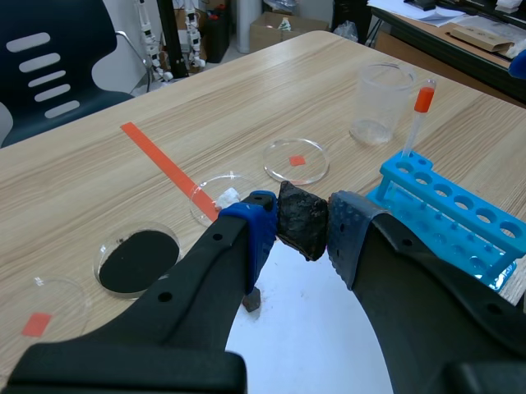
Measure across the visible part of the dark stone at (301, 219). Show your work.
Physical size: about 2.9 cm
Edge pixels: (300, 253), (303, 191)
Apparent size = sqrt((303 - 300)^2 + (253 - 191)^2) = 62 px
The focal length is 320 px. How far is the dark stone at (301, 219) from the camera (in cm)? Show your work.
Depth = focal length * physical size / apparent size = 320 * 2.9 / 62 = 15.0 cm
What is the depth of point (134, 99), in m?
0.546
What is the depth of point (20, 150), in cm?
45.5
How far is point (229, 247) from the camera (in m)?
0.099
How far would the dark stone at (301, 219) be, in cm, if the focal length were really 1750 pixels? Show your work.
Depth = focal length * physical size / apparent size = 1750 * 2.9 / 62 = 81.9 cm
